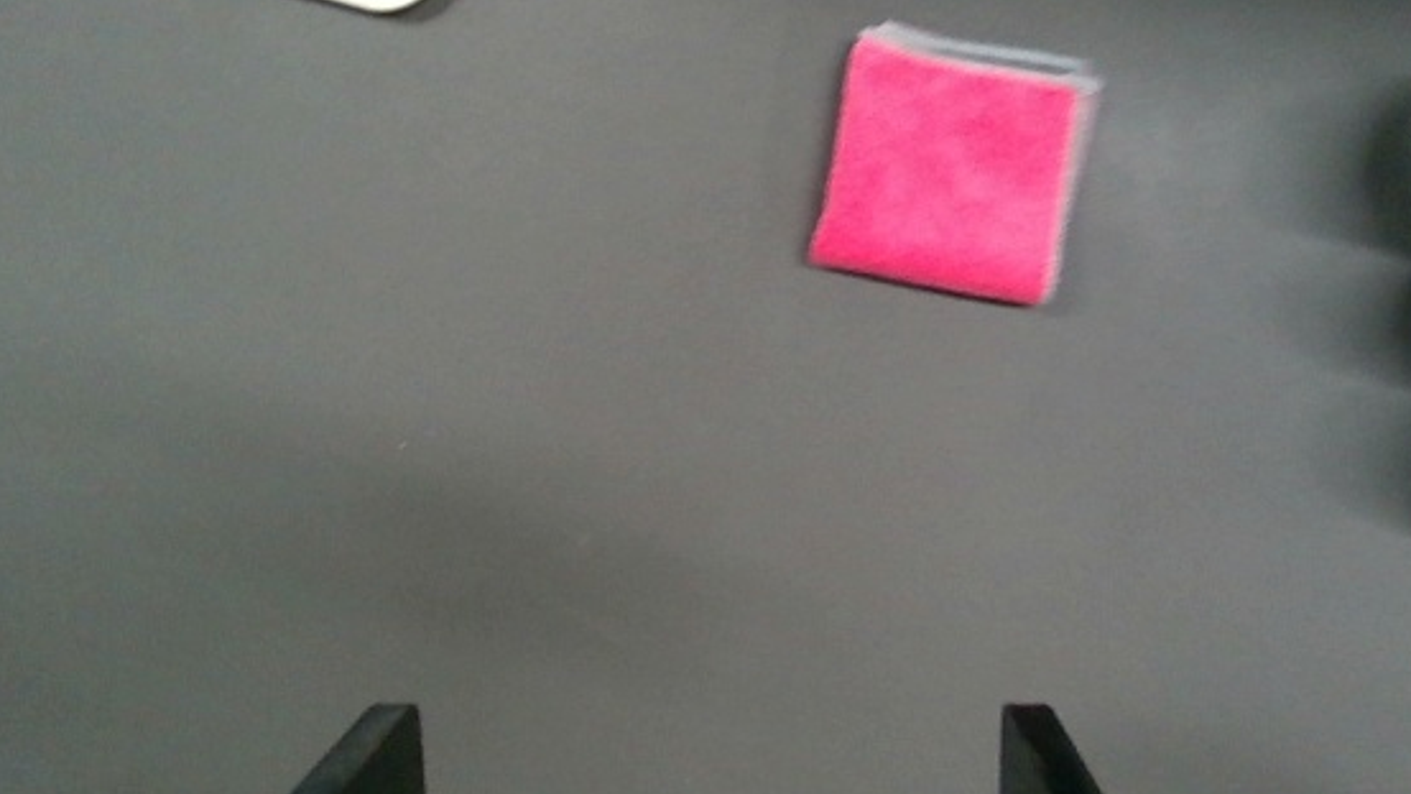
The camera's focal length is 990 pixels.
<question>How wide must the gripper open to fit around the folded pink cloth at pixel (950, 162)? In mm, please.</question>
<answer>120 millimeters</answer>
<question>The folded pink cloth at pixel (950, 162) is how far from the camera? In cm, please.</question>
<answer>48.3 centimeters</answer>
